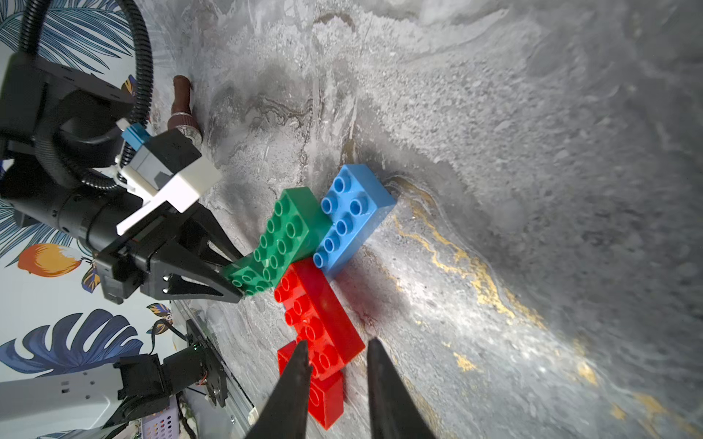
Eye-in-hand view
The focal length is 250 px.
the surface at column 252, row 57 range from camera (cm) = 22.1
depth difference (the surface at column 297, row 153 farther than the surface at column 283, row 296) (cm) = 3.7
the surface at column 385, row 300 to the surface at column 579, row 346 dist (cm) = 8.8
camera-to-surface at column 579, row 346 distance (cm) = 9.5
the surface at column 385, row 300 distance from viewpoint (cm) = 15.6
